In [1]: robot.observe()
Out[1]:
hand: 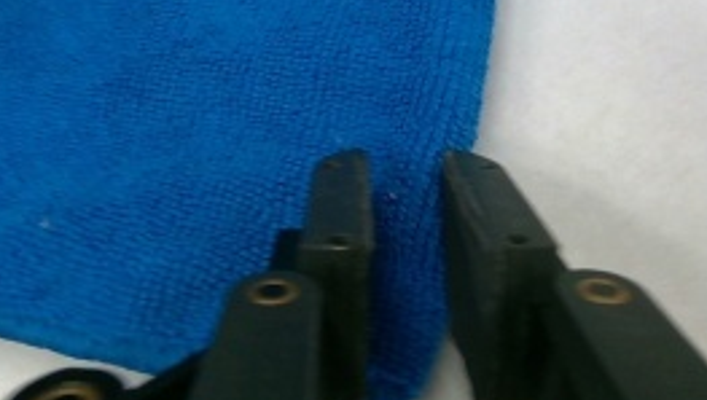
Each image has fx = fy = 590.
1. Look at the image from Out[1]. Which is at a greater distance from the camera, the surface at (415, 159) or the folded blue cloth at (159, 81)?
The folded blue cloth at (159, 81).
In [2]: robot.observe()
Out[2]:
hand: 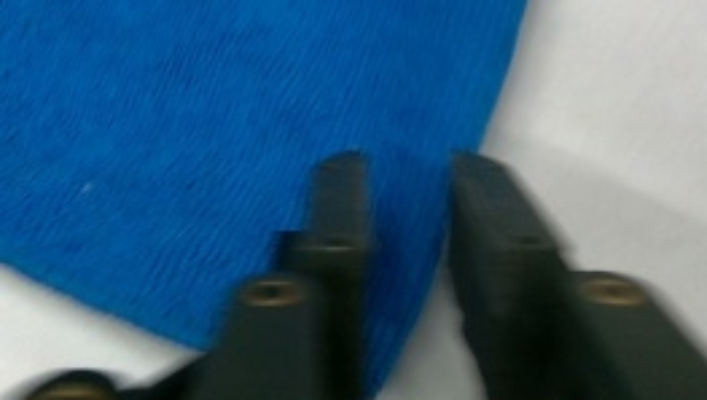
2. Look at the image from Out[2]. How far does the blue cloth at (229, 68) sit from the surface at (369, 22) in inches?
About 1.5 in.
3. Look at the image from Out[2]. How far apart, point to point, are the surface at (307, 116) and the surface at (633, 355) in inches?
About 3.7 in.
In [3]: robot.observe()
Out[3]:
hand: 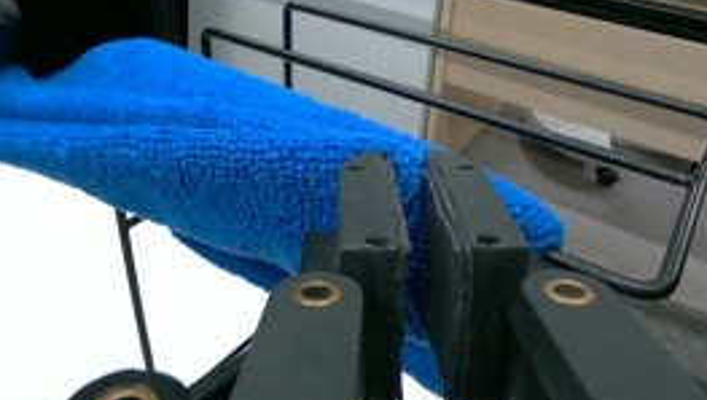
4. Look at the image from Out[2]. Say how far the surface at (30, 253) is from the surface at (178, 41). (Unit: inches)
About 2.6 in.
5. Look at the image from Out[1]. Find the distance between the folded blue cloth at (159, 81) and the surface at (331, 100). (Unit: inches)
About 1.8 in.
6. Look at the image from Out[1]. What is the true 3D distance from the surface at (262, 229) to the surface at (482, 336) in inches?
About 1.8 in.
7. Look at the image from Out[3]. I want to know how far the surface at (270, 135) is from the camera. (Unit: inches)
About 4.6 in.
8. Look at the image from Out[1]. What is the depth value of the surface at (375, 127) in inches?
About 4.2 in.
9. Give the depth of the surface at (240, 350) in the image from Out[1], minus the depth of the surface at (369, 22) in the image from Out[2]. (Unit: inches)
-3.3 in.
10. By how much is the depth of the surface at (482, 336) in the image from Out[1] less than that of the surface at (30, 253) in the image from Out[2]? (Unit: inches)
2.5 in.
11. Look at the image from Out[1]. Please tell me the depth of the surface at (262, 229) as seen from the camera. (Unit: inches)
About 4.1 in.
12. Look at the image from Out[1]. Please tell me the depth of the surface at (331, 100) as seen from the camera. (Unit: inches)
About 4.5 in.
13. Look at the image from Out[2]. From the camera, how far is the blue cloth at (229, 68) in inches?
About 5.9 in.
